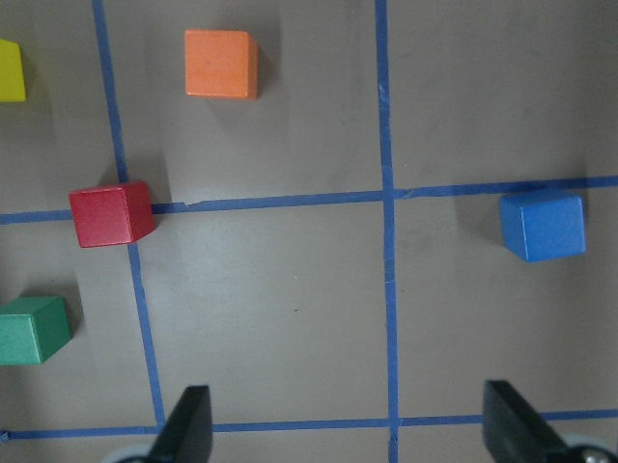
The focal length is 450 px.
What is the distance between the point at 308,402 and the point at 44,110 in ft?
1.240

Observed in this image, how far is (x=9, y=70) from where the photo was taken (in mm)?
379

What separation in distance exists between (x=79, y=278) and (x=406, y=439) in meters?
0.371

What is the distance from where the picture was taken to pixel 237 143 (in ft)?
1.336

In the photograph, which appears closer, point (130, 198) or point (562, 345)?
point (130, 198)

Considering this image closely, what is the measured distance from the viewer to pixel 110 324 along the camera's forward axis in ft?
1.482

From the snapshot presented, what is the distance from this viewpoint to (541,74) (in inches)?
15.17

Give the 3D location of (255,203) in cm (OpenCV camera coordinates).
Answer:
(-5.2, -2.7, 41.9)

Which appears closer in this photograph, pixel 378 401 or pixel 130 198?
pixel 130 198

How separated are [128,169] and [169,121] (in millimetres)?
60

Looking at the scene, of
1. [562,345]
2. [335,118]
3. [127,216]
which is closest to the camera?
[127,216]

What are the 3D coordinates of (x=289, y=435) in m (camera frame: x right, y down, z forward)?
(-0.023, 0.216, 0.474)

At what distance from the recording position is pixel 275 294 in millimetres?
439

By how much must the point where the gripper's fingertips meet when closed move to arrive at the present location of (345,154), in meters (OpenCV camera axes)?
(0.019, -0.127, 0.246)

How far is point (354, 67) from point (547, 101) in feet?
0.561

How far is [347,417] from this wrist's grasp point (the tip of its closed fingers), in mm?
336

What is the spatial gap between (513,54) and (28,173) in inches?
17.70

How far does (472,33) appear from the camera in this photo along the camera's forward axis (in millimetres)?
380

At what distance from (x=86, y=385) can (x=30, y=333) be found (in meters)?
0.098

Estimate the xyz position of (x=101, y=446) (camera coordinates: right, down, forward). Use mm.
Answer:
(-227, 233, 485)

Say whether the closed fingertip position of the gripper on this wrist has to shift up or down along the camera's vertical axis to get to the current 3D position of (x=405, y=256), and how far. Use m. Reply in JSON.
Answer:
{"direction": "up", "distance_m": 0.034}

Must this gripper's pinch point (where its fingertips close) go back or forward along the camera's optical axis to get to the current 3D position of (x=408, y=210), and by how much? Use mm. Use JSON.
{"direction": "forward", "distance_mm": 256}

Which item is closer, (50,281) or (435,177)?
(435,177)

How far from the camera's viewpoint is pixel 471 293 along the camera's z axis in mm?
432

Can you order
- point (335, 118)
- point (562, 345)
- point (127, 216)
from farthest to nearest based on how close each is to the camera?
point (562, 345) > point (335, 118) > point (127, 216)

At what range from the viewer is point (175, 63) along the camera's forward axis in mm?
393

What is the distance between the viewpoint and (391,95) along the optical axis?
15.49 inches
